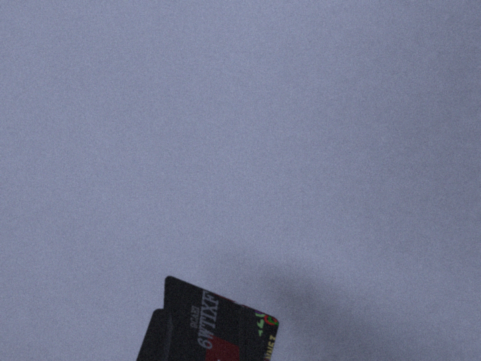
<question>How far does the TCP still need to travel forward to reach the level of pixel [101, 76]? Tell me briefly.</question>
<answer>6.5 cm or so.</answer>
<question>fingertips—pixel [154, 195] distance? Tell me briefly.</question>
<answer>It measures 5.7 cm.</answer>
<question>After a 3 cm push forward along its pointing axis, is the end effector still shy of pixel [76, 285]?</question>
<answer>Yep</answer>
